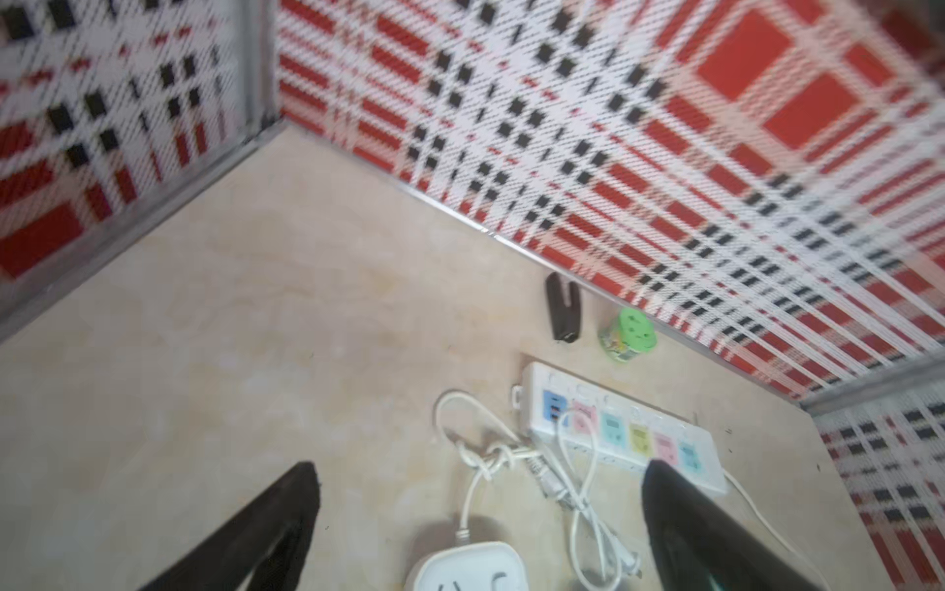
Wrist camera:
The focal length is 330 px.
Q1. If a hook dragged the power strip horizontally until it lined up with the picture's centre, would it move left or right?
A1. left

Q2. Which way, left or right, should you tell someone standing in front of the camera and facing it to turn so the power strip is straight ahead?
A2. left

